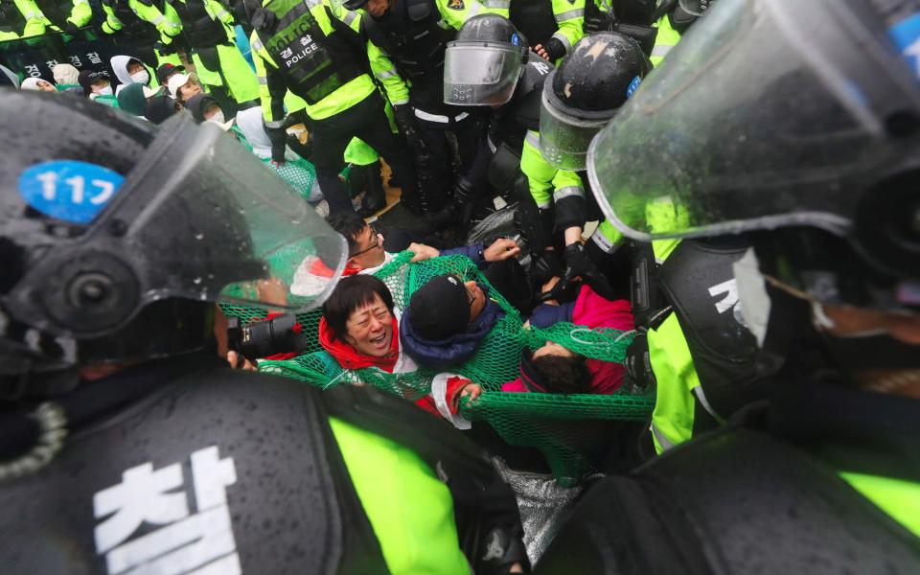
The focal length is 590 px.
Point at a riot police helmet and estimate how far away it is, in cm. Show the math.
Position in the image: (587, 95)
Opposite edges: (546, 160), (625, 35)
Size in pixels = √((625 − 546)² + (160 − 35)²) = 148 px
True size ≈ 36.3 cm
Distance from the camera = focal length × true size / size in pixels = 590 × 36.3 / 148 = 144.7 cm
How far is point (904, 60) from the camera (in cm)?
55.7
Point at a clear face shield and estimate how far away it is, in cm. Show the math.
Position in the image: (566, 130)
Opposite edges: (551, 72), (578, 171)
Size in pixels = √((578 − 551)² + (171 − 72)²) = 103 px
True size ≈ 26.6 cm
Distance from the camera = focal length × true size / size in pixels = 590 × 26.6 / 103 = 152.4 cm
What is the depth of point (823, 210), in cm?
59.9
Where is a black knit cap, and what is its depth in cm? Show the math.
Position in the image: (440, 308)
Opposite edges: (422, 336), (459, 278)
Size in pixels = √((459 − 422)² + (336 − 278)²) = 69 px
True size ≈ 16.9 cm
Distance from the camera = focal length × true size / size in pixels = 590 × 16.9 / 69 = 144.5 cm
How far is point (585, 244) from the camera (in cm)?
168.5
